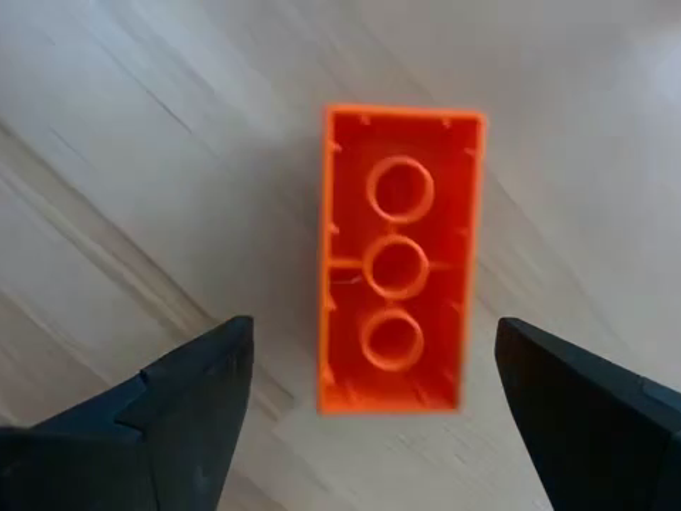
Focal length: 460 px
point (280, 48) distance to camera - 0.105m.
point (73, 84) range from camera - 0.102m.
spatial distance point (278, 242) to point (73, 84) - 0.058m.
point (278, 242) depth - 0.113m.
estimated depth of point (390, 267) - 0.096m.
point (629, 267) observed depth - 0.121m.
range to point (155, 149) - 0.107m.
